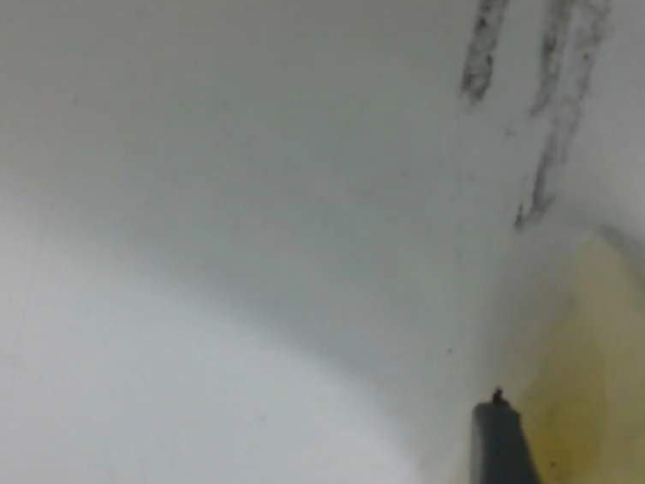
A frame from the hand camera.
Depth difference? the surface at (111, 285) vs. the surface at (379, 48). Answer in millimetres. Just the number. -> 22
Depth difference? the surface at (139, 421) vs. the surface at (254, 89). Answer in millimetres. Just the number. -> 24
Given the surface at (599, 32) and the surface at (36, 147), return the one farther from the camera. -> surface at (36, 147)
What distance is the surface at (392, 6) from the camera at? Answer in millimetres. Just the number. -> 119
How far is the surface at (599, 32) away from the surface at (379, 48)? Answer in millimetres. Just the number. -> 32
